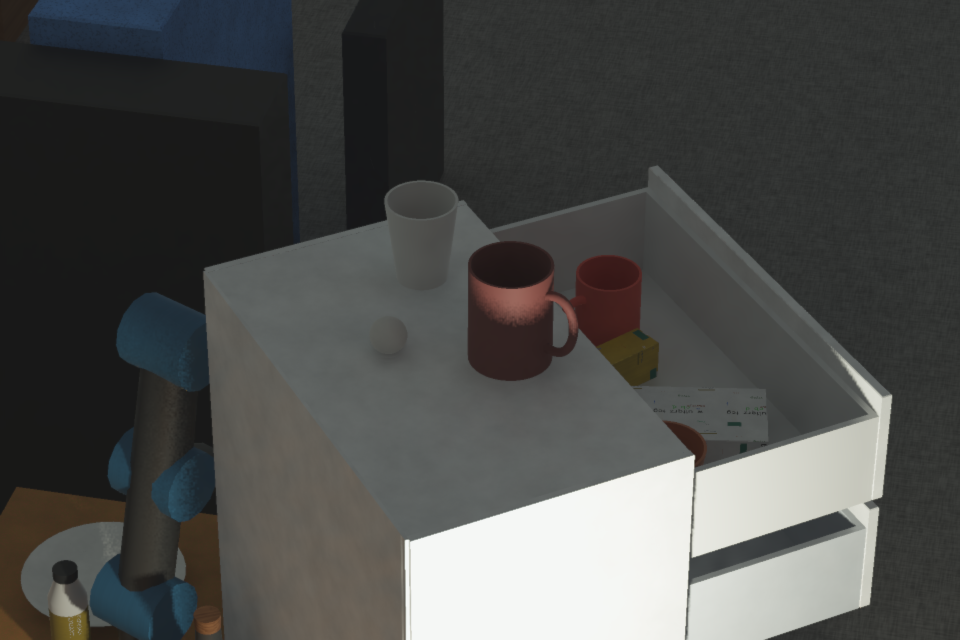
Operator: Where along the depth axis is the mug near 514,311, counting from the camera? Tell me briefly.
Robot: 3.12 m.
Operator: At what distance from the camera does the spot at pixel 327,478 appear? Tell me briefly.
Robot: Roughly 3.13 m.
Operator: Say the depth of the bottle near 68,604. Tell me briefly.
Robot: Close to 3.65 m.
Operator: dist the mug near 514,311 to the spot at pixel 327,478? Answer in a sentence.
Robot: It comes to 0.25 m.
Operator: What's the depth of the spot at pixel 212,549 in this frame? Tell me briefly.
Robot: 3.89 m.
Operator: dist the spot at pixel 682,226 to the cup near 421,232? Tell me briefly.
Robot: Close to 0.37 m.
